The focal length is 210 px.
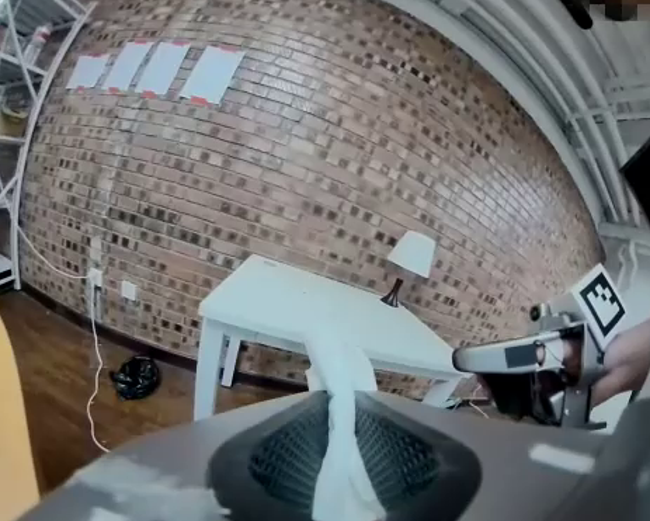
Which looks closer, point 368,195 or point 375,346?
point 375,346

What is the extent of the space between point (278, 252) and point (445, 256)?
0.919m

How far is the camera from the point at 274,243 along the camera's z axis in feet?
3.225

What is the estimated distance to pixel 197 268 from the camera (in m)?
0.949

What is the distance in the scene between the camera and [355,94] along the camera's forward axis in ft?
2.954

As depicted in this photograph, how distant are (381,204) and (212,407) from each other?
105.9cm

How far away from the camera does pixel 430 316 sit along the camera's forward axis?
3.905 ft

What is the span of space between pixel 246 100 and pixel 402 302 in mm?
1292

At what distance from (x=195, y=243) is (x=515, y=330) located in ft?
7.836

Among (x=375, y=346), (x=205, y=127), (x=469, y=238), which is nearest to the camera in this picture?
(x=375, y=346)

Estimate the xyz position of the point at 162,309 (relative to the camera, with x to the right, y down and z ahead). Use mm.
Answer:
(-862, 238, 951)

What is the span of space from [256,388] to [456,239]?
1472 mm

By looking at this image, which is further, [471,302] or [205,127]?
[471,302]

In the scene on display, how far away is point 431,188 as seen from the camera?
1037 mm

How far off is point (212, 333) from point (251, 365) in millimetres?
807

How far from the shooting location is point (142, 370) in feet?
2.568

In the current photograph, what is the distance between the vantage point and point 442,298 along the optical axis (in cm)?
117.9

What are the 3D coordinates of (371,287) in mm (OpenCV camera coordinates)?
(244, 139, 1093)

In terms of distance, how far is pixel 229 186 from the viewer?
0.907 m

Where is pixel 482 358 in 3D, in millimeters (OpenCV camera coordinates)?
(149, 90, 159)

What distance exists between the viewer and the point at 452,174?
103.8 centimetres

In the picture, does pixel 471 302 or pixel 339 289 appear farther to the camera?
pixel 471 302

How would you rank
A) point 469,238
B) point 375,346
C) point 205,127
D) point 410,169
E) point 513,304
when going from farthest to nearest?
point 513,304, point 469,238, point 410,169, point 205,127, point 375,346
